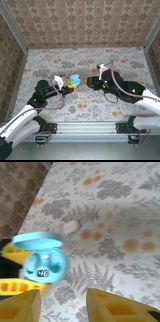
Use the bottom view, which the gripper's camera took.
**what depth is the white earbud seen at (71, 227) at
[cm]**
Approx. 52.5 centimeters.

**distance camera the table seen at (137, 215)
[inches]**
Approx. 17.0 inches.

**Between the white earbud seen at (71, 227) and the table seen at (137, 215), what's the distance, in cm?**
Approx. 20.9 centimeters.

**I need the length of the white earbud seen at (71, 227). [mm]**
Approx. 62 millimeters.

